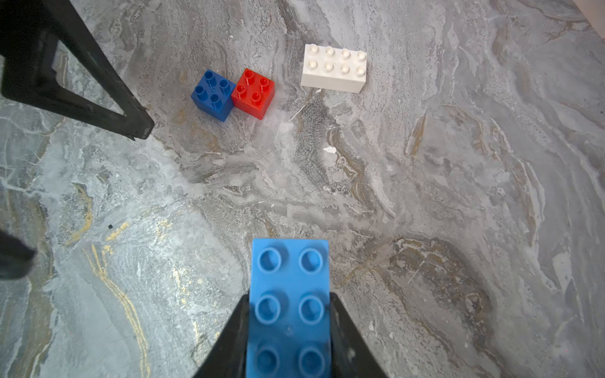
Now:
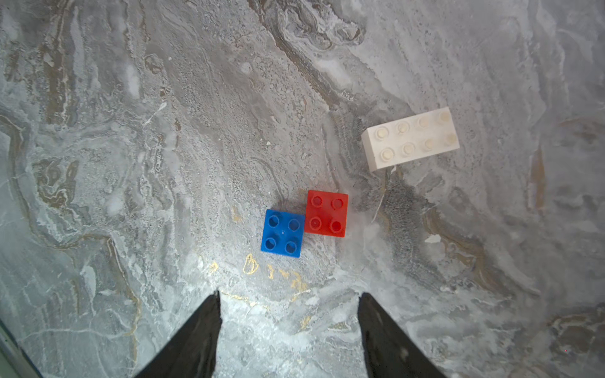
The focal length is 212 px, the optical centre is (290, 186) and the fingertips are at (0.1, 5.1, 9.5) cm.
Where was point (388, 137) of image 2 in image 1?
[317, 53]
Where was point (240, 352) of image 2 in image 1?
[141, 182]
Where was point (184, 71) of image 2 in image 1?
out of view
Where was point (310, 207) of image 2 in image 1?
[242, 78]
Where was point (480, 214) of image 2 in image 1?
[370, 145]
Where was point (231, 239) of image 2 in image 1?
[171, 93]
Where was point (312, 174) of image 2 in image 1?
[256, 70]
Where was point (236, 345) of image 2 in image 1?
[139, 175]
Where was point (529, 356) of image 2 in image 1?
[373, 260]
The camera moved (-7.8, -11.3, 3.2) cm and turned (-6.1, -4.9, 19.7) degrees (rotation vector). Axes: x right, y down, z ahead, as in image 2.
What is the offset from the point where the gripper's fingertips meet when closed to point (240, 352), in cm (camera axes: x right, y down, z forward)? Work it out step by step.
Match in image 1: (141, 182)
Lens distortion: small, but non-square pixels can throw off triangulation
Estimated depth ≈ 18.1 cm
Right of the camera ≈ -4.2 cm
Down from the camera ≈ 13.2 cm
Offset = (right, down, depth) − fingertips = (-4.2, 13.2, 18.1) − (0.1, 5.1, 9.5) = (-4.3, 8.1, 8.6) cm
Would the fingertips close on that exact spot? no
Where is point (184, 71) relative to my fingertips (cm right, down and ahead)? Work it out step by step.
Match in image 1: out of view, so can't triangulate
Estimated depth ≈ 20.2 cm
Right of the camera ≈ -10.1 cm
Down from the camera ≈ -10.2 cm
Offset = (right, down, depth) − fingertips = (-10.1, -10.2, 20.2) − (0.1, 5.1, 9.5) = (-10.2, -15.3, 10.7) cm
Would the fingertips close on that exact spot? no
